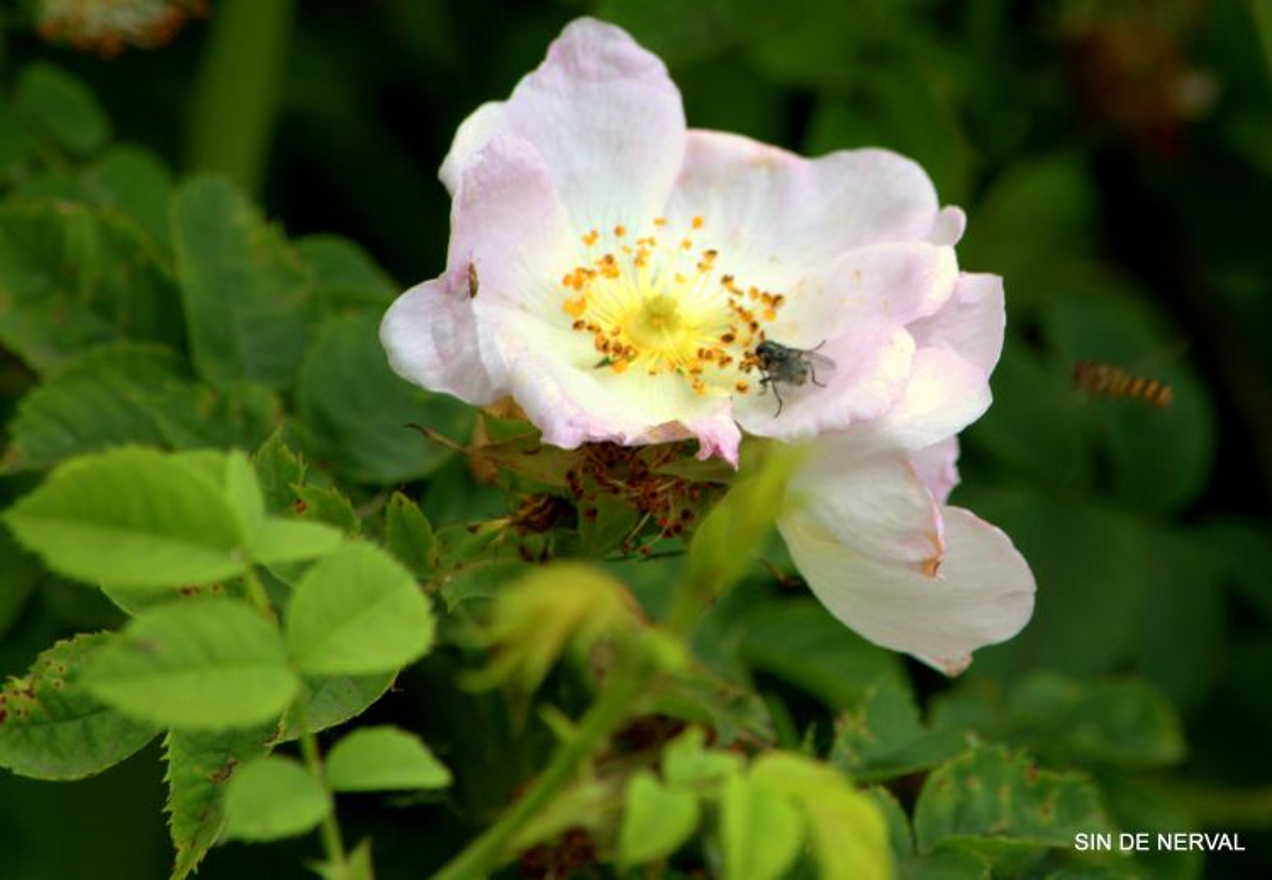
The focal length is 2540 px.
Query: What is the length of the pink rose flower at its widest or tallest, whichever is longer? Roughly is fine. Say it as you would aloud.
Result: six centimetres
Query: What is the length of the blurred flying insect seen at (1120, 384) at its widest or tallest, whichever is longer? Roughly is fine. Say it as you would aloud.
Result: one centimetre
